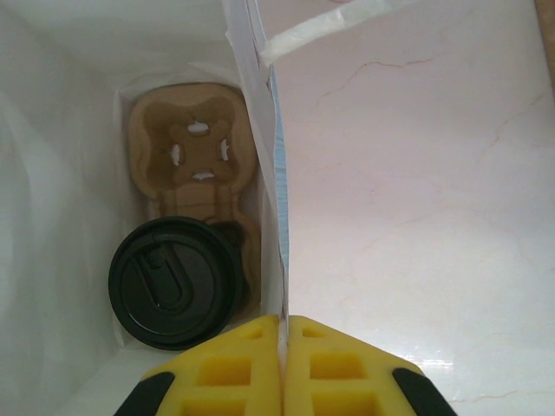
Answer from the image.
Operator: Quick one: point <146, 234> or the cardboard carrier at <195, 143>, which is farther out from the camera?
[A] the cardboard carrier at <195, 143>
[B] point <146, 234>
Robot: A
